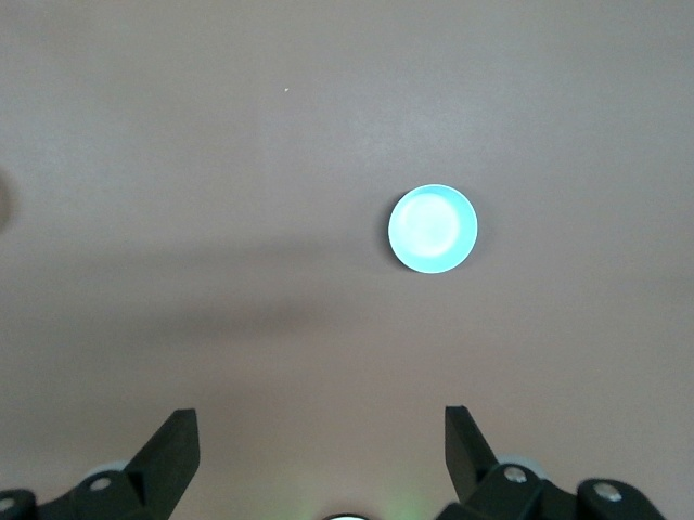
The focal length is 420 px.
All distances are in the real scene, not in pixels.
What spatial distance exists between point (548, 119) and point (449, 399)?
43.4 cm

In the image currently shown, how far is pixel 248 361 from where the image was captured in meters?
0.639

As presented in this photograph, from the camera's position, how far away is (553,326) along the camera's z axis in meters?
0.630

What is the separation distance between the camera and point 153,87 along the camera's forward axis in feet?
1.846

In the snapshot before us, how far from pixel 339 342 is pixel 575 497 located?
21.36 inches

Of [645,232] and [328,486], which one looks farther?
[328,486]

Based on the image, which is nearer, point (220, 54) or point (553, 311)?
point (220, 54)

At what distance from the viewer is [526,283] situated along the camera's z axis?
618mm

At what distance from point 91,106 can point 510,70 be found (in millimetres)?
571

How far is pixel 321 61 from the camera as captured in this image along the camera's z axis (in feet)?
1.828

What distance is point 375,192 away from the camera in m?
0.593

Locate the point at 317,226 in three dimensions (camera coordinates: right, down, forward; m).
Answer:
(-0.047, -0.050, 0.601)

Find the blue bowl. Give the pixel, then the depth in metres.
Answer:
(433, 228), 0.598 metres

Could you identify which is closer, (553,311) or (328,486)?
(553,311)

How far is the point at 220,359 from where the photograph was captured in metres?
0.637

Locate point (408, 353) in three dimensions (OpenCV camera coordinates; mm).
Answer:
(89, 140, 638)

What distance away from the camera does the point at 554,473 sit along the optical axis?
0.679 metres

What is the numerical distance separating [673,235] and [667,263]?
42 millimetres
